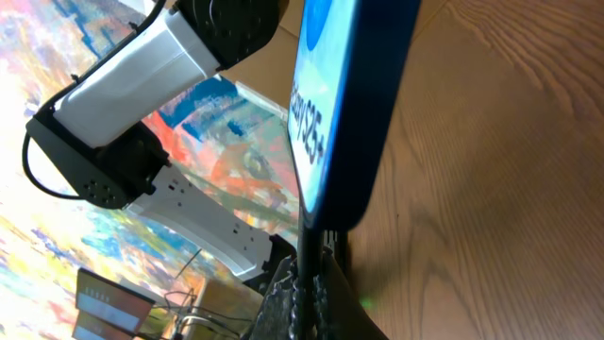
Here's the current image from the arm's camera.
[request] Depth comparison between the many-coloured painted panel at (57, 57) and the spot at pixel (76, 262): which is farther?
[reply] Probably the spot at pixel (76, 262).
